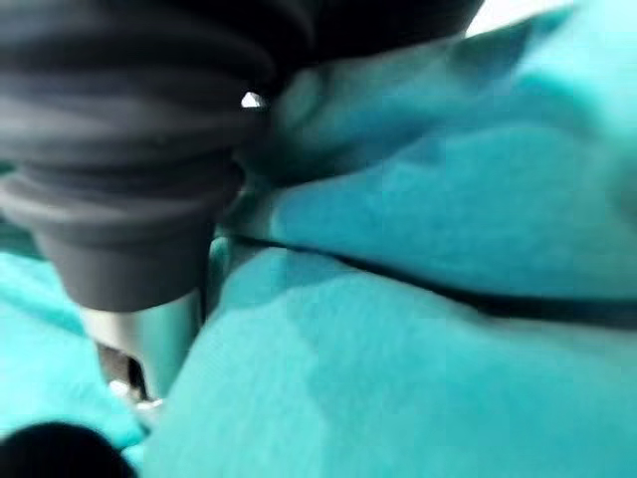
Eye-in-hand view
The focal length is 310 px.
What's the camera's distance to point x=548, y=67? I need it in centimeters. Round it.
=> 7 cm
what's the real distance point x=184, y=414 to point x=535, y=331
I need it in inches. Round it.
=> 3 in
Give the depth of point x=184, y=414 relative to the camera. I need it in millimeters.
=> 67 mm
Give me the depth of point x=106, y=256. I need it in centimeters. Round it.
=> 7 cm
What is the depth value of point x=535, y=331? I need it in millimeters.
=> 58 mm
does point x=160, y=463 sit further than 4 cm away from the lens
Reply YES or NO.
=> YES
